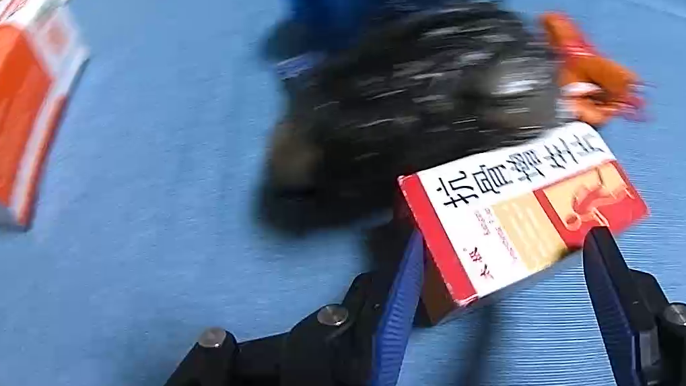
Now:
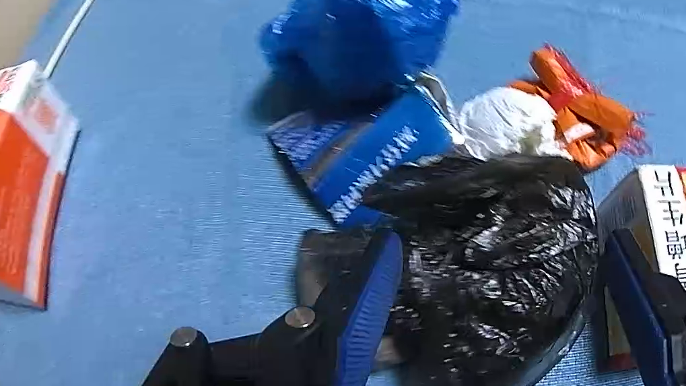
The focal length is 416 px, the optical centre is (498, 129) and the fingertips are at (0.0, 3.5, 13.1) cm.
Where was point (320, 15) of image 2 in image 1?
out of view
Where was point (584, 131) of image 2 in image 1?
[586, 88]
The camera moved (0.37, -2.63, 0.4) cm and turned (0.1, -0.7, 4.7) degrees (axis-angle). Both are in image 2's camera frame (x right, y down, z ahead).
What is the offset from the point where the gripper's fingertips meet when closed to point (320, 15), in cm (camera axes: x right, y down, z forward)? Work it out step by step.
Same point in image 1: out of view, so can't triangulate
Estimated depth ≈ 17.1 cm
Right of the camera ≈ -8.1 cm
Down from the camera ≈ -5.1 cm
From the fingertips = (right, down, depth) - fingertips = (-8.1, -5.1, 17.1) - (0.0, 3.5, 13.1) = (-8.1, -8.6, 4.0) cm
Between the fingers? no
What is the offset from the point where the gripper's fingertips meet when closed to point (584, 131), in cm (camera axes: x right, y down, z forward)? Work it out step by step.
Same point in image 1: (586, 88)
Lens distortion: small
Corrected for the turn = (586, 88) rotated by (-0.1, 0.7, -4.7) degrees = (588, 81)
Parallax in y = 81 - 131 = -50 px
Pixels from centre = 81 - 129 = -48 px
Depth = (focal length × move down - pixels from centre × move ahead) / parallax = (416 × (-2.63) - (-48) × 0.4) / (-50) = (-1094.08 - (-19.2)) / (-50) = -1074.88 / (-50) = 21.5 cm
Right of the camera = (x - centre x) × depth / focal length = (584 - 498) × 21.5 / 416 = 4.4 cm
Down from the camera = (y - centre y) × depth / focal length = (131 - 129) × 21.5 / 416 = 0.1 cm
From the fingertips = (right, down, depth) - fingertips = (4.4, 0.1, 21.5) - (0.0, 3.5, 13.1) = (4.4, -3.4, 8.4) cm
Between the fingers? no
